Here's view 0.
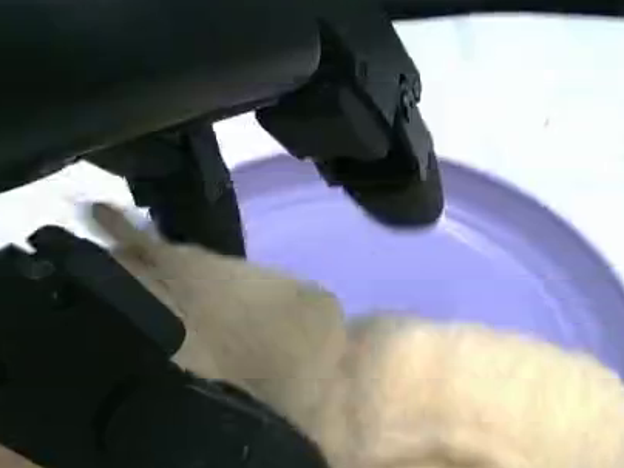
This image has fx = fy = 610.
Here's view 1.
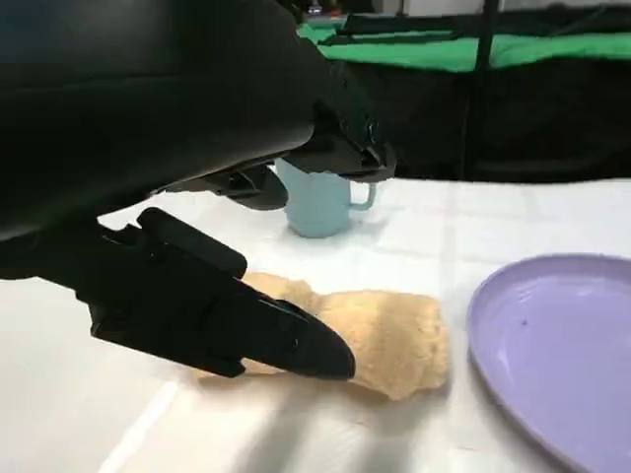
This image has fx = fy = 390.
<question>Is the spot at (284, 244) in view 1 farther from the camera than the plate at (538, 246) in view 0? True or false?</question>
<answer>true</answer>
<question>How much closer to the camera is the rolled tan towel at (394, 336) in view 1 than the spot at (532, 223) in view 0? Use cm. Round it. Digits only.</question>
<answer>4</answer>
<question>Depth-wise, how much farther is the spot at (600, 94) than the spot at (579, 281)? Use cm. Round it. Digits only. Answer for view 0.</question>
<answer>11</answer>
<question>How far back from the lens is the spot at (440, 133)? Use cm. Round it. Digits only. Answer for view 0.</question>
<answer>34</answer>
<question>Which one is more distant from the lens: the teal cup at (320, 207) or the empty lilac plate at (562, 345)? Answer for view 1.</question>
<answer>teal cup</answer>
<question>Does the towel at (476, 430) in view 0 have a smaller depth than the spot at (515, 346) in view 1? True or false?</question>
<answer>true</answer>
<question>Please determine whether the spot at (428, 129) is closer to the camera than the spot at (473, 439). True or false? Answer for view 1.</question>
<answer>false</answer>
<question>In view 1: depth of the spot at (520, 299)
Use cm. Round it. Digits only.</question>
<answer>30</answer>
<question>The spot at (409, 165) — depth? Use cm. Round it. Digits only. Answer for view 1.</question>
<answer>92</answer>
